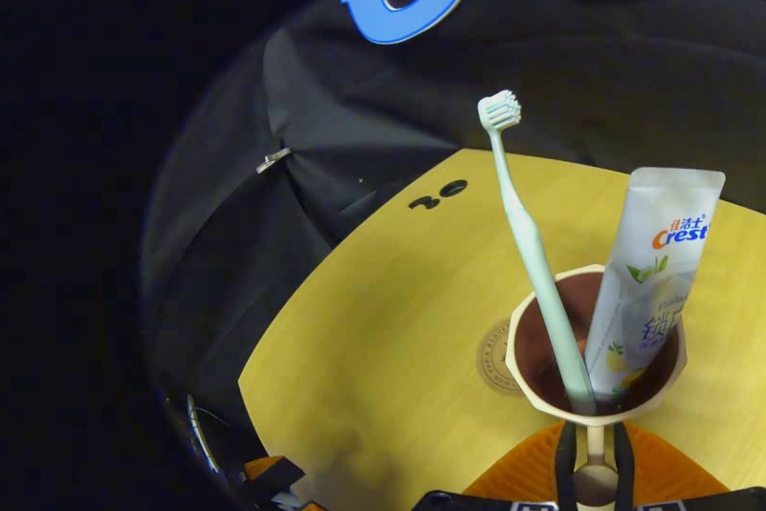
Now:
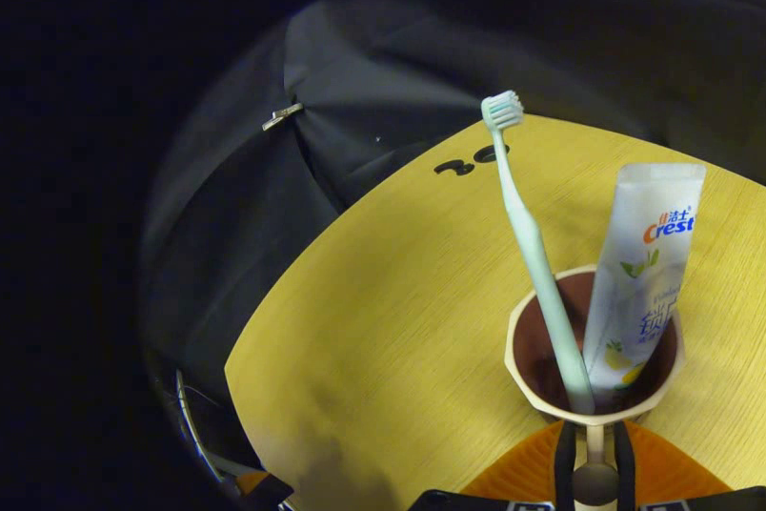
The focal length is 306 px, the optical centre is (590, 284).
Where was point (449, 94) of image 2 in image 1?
[417, 138]
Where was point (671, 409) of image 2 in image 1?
hidden
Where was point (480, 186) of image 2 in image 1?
[449, 216]
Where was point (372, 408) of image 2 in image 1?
[365, 391]
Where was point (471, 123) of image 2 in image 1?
[438, 162]
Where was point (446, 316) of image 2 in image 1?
[419, 316]
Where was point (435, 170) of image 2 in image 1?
[410, 205]
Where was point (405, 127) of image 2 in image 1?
[383, 168]
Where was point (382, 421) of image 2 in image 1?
[372, 400]
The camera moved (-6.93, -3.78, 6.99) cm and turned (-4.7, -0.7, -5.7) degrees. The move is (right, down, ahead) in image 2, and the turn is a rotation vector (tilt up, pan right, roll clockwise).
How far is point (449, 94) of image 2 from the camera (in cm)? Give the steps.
In image 1: (417, 138)
Lens distortion: too large to triangulate
Estimated depth ≈ 44.1 cm
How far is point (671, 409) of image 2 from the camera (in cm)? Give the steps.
In image 1: hidden, so can't triangulate
Estimated depth ≈ 20.0 cm
